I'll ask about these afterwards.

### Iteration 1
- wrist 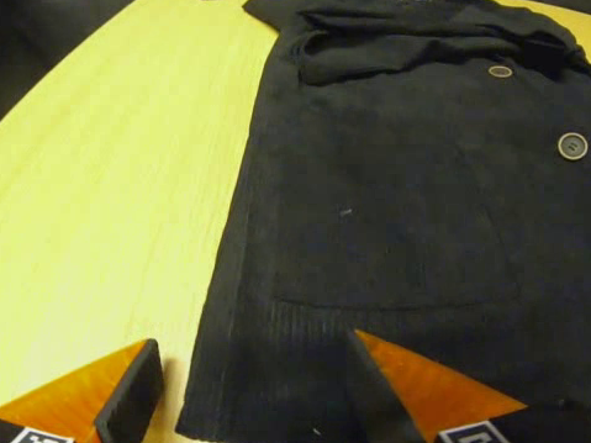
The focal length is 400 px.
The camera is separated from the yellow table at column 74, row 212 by 0.19 meters.

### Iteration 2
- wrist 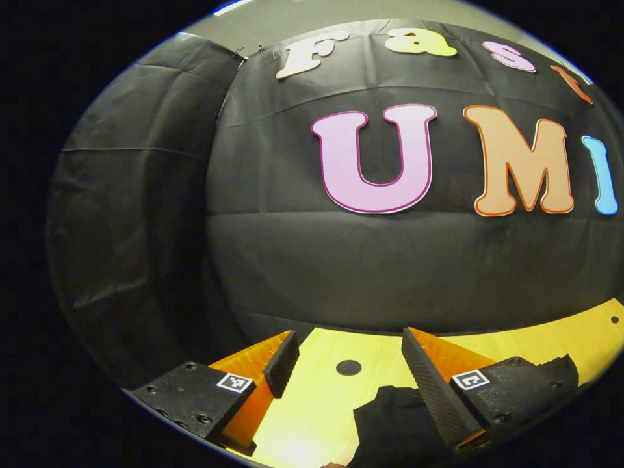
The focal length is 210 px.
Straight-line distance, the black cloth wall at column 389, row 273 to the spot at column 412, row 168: 0.28 meters.
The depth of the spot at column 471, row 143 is 0.31 meters.
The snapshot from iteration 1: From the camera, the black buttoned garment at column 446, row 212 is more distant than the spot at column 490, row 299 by 0.04 meters.
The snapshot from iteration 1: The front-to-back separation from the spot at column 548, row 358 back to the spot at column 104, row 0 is 0.48 meters.
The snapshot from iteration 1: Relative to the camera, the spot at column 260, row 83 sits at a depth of 0.27 meters.
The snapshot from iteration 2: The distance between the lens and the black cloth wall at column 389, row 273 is 0.43 meters.
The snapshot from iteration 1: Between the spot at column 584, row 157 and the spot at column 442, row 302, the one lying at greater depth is the spot at column 584, row 157.
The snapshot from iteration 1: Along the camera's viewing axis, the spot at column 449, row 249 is 0.17 meters out.
